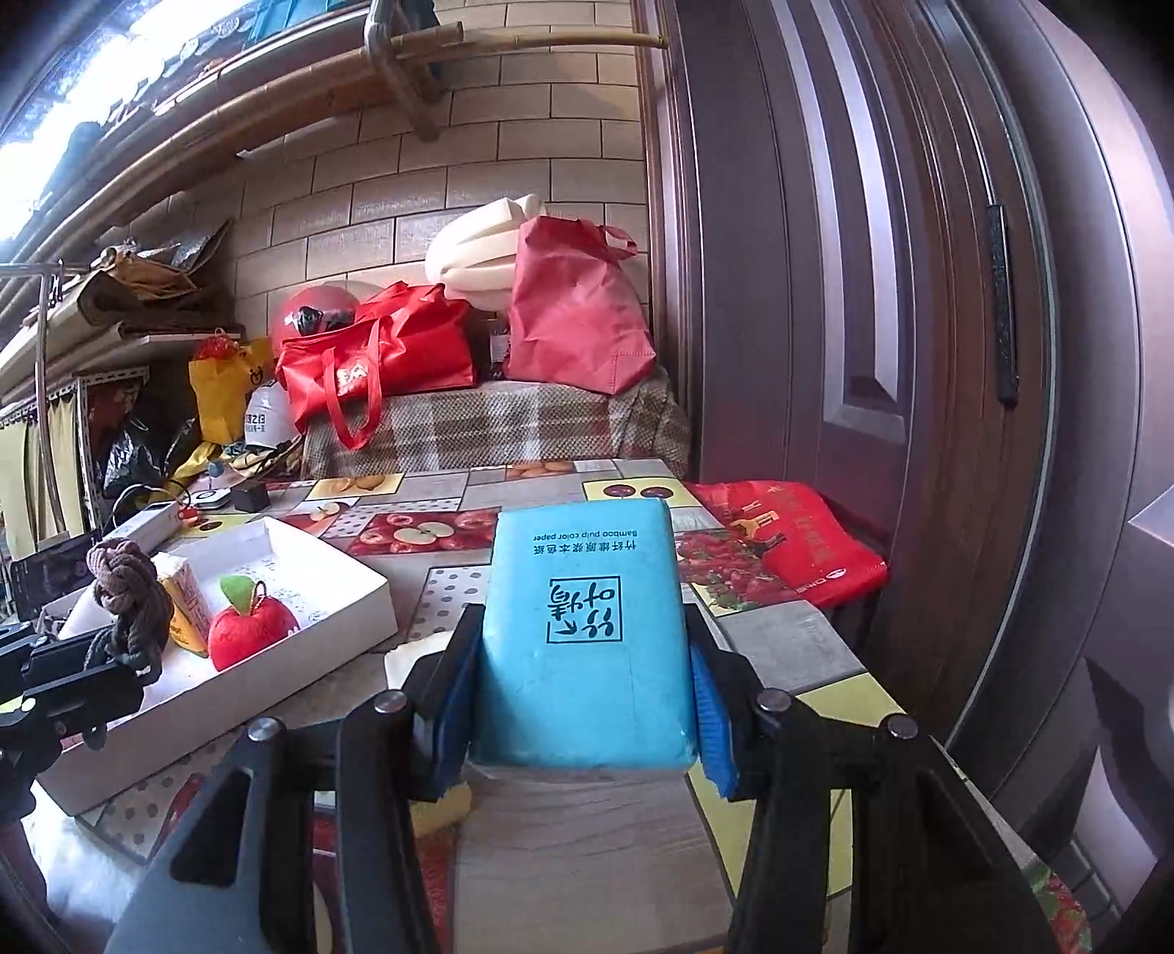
**Question:** If I drew a straight line from the blue tissue pack @ [585, 680] to the red apple plush @ [238, 634], how long would it be? Answer in millimetres.
**Answer:** Roughly 240 mm.

**Question:** How far from the camera would you say the red apple plush @ [238, 634] is? Answer in millimetres.
**Answer:** That's 206 mm.

**Question:** How far is the blue tissue pack from where the picture was taken? Answer in millimetres.
**Answer:** About 93 mm.

